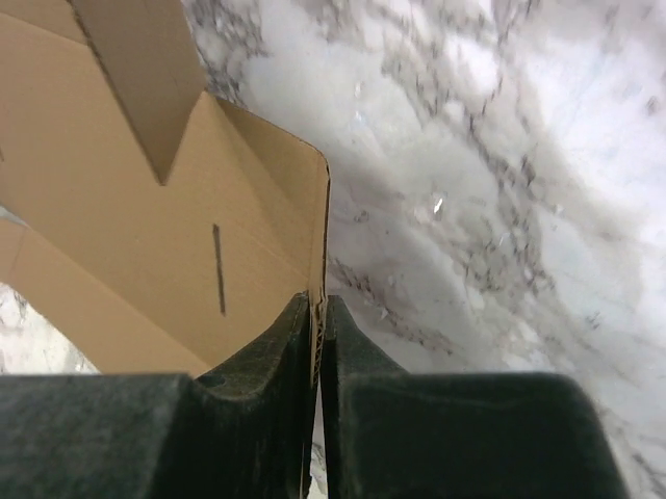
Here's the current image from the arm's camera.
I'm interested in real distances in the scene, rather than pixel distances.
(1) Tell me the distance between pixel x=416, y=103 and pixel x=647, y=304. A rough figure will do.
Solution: 0.16 meters
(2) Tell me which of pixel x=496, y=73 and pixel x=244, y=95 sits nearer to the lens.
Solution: pixel x=496, y=73
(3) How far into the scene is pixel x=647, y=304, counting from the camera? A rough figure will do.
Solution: 0.19 meters
